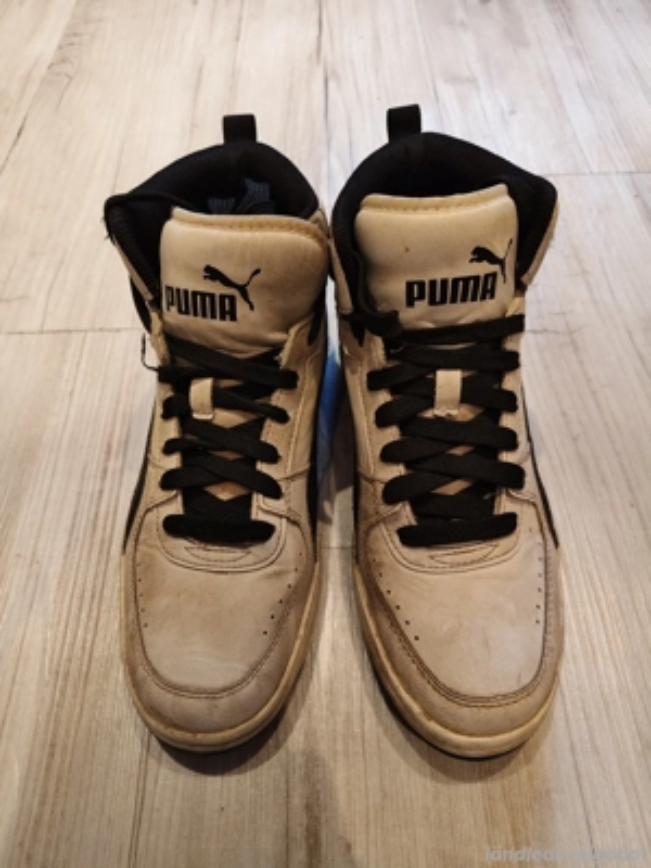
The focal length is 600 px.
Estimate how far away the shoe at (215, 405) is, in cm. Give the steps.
Edge pixels: (227, 116), (254, 736)
Real size across the line of sight: about 32.7 cm
Apparent size = sqrt((254 - 227)^2 + (736 - 116)^2) = 621 px
Depth = focal length * real size / apparent size = 600 * 32.7 / 621 = 31.6 cm
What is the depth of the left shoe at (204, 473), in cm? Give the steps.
Edge pixels: (224, 118), (248, 738)
Real size across the line of sight: about 32.7 cm
Apparent size = sqrt((248 - 224)^2 + (738 - 118)^2) = 620 px
Depth = focal length * real size / apparent size = 600 * 32.7 / 620 = 31.6 cm
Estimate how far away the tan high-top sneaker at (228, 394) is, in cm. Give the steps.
Edge pixels: (224, 118), (248, 738)
Real size across the line of sight: about 32.7 cm
Apparent size = sqrt((248 - 224)^2 + (738 - 118)^2) = 620 px
Depth = focal length * real size / apparent size = 600 * 32.7 / 620 = 31.6 cm
